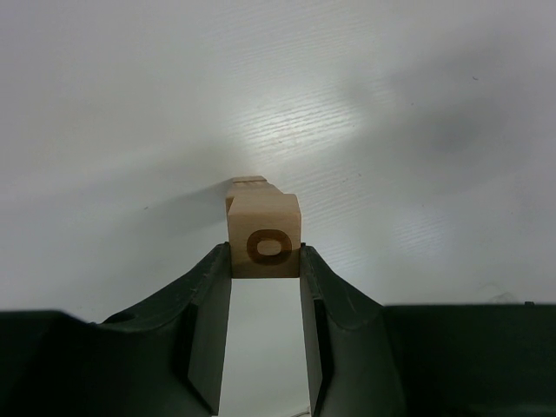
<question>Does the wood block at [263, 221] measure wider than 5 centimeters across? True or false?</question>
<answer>false</answer>
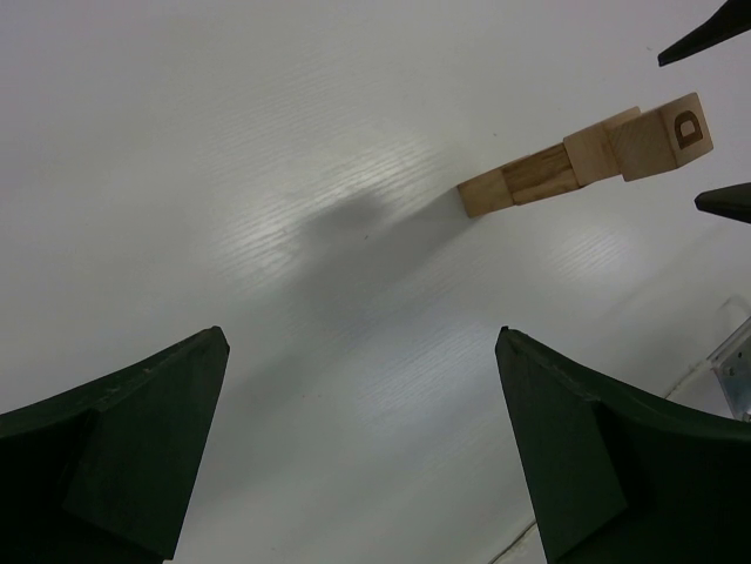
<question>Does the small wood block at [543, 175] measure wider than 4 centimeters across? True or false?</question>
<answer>false</answer>
